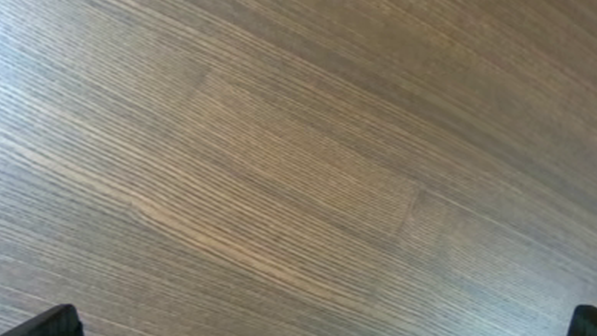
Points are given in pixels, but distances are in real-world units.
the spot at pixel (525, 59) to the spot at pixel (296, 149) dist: 20.0 cm
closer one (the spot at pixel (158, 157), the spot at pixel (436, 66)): The spot at pixel (158, 157)
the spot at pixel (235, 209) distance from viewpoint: 31.1 cm
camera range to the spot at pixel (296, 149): 32.3 cm
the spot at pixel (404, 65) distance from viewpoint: 34.7 cm
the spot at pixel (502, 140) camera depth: 36.7 cm
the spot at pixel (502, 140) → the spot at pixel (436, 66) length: 7.6 cm
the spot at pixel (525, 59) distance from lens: 37.6 cm
